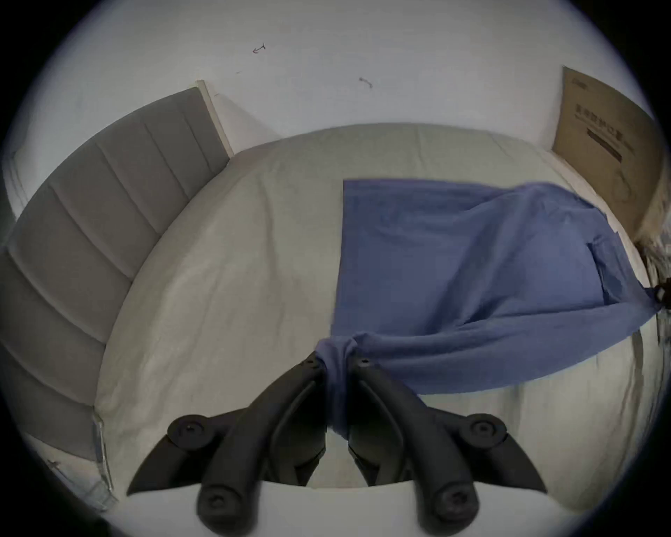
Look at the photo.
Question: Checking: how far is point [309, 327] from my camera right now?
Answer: about 18.0cm

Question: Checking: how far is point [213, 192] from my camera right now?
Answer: about 45.0cm

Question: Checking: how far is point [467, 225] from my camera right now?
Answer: about 20.9cm

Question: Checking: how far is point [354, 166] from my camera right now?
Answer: about 36.2cm

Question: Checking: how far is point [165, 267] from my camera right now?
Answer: about 29.3cm

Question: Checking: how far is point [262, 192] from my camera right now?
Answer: about 36.2cm

